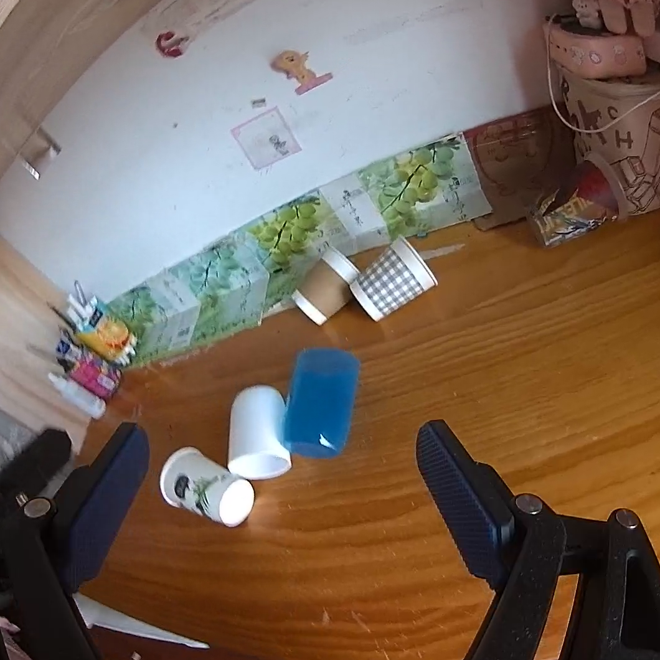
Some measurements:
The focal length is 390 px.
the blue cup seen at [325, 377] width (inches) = 2.5
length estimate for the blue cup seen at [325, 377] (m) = 0.108
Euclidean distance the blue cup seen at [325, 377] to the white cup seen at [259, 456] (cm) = 10.8
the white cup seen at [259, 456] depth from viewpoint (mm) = 381
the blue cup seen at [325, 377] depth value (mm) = 371
